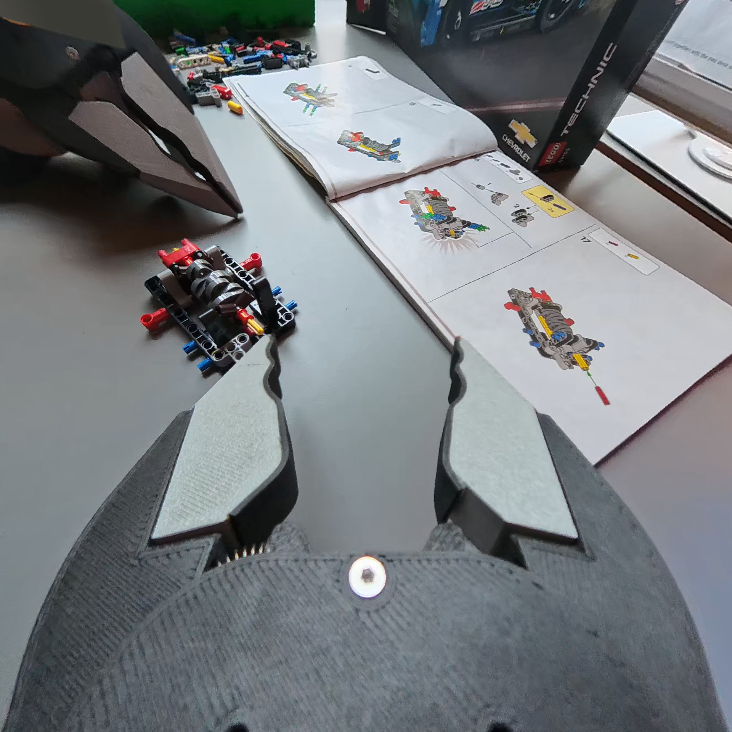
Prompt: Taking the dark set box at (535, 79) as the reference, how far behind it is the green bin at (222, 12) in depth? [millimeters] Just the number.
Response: 146

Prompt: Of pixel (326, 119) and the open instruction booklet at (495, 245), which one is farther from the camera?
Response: pixel (326, 119)

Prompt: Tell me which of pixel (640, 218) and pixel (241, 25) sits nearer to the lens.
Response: pixel (640, 218)

